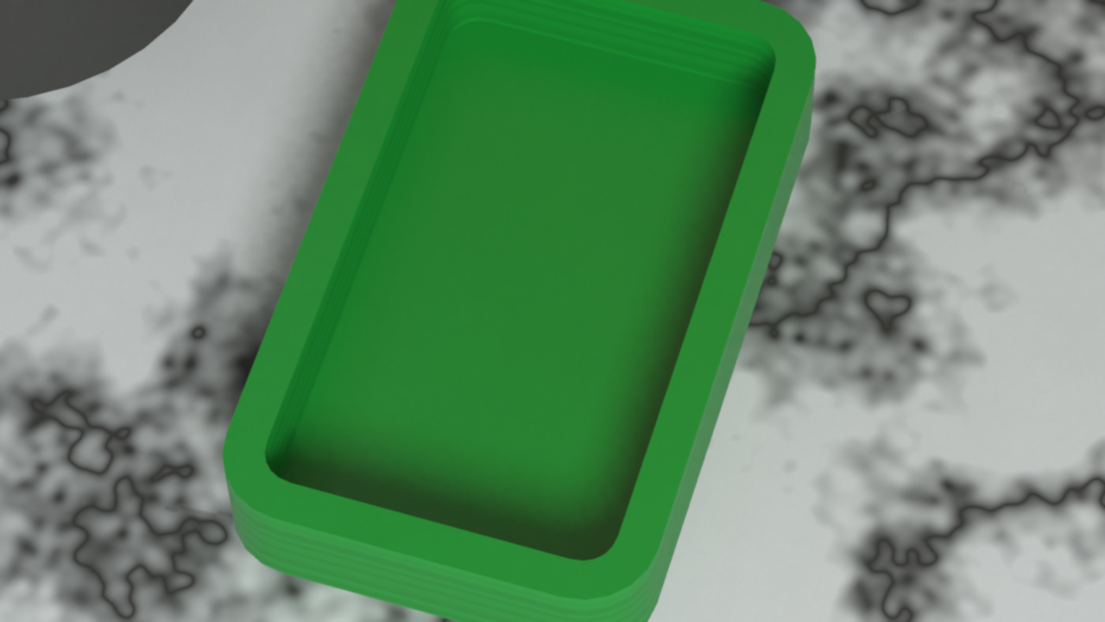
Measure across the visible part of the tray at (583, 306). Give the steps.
Actual size ≈ 7.6 cm
Opposite edges: (311, 217), (737, 357)
Apparent size = √((737 - 311)² + (357 - 217)²) = 448 px
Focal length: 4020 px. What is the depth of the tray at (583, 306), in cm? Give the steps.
Distance from the camera = focal length · actual size / apparent size = 4020 · 7.6 / 448 = 68.2 cm
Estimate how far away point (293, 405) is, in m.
0.672
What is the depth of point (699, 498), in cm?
67.5
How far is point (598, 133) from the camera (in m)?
0.708
